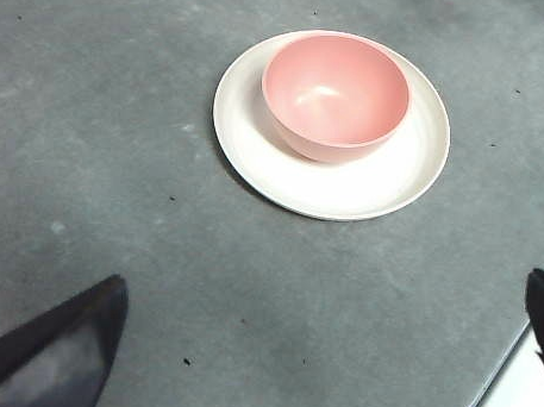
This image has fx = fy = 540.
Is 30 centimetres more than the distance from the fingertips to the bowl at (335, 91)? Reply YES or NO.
NO
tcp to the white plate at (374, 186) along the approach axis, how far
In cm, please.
Approximately 30.0 centimetres.
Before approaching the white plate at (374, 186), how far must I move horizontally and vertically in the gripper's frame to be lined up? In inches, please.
The gripper should go 1.4 inches right and 4.1 inches down.
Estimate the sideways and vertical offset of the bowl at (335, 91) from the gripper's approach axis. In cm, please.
Aligning the claw with the bowl at (335, 91) in the gripper's own frame takes 0.4 centimetres right and 4.3 centimetres down.
